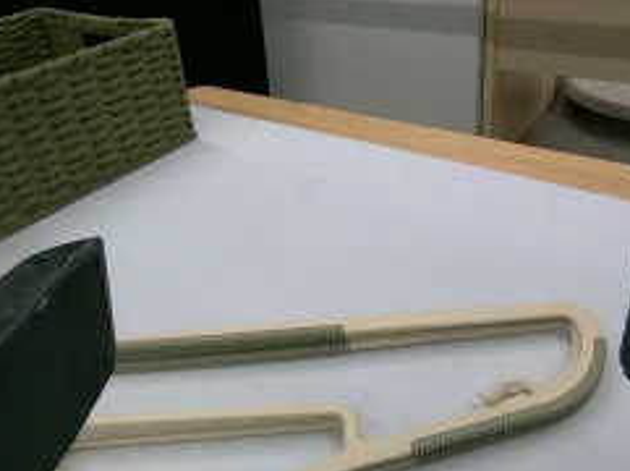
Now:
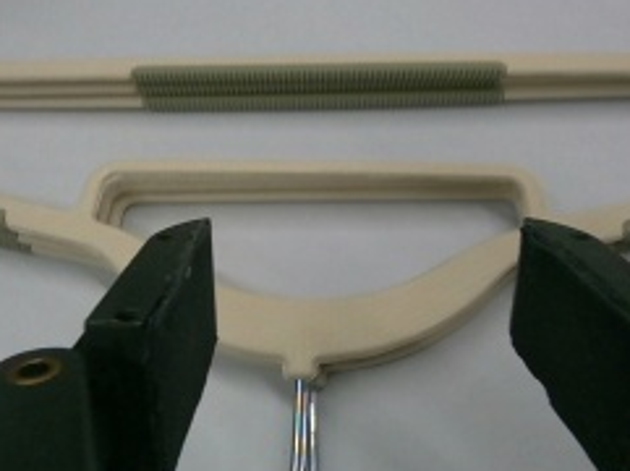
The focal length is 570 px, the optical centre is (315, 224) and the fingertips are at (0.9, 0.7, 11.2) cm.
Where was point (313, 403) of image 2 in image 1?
out of view
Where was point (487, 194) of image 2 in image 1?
[326, 425]
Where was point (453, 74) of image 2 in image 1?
[310, 335]
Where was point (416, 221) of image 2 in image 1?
[273, 449]
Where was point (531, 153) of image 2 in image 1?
[366, 389]
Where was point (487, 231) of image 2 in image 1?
[325, 454]
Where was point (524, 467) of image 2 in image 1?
out of view
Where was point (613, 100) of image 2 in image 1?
[427, 344]
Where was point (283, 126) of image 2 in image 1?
[190, 381]
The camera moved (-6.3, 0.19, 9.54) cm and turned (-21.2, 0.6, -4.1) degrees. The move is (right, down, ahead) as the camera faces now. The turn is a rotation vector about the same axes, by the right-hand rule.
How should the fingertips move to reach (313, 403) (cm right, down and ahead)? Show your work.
Same point in image 1: out of view, so can't triangulate
Depth ≈ 16.2 cm
Right of the camera = (x - centre x) * depth / focal length = (313 - 315) * 16.2 / 570 = -0.1 cm
Down from the camera = (y - centre y) * depth / focal length = (403 - 224) * 16.2 / 570 = 5.1 cm
Offset = (right, down, depth) - fingertips = (-0.1, 5.1, 16.2) - (0.9, 0.7, 11.2) = (-1.0, 4.4, 5.0) cm
Between the fingers? no
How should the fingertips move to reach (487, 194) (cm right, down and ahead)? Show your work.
Same point in image 1: (326, 425)
Lens distortion: small
Without the rotation = (326, 425) rotated by (21.2, -0.6, 4.1) degrees = (313, 207)
Disparity in x = 313 - 487 = -174 px
Pixels from centre = 313 - 315 = -2 px
Depth = (focal length * move right - pixels from centre * move ahead) / disparity = (570 * (-6.3) - (-2) * 9.54) / (-174) = (-3591 - (-19.08)) / (-174) = -3571.92 / (-174) = 20.5 cm
Right of the camera = (x - centre x) * depth / focal length = (487 - 315) * 20.5 / 570 = 6.2 cm
Down from the camera = (y - centre y) * depth / focal length = (194 - 224) * 20.5 / 570 = -1.1 cm
Offset = (right, down, depth) - fingertips = (6.2, -1.1, 20.5) - (0.9, 0.7, 11.2) = (5.3, -1.8, 9.3) cm
Between the fingers? no
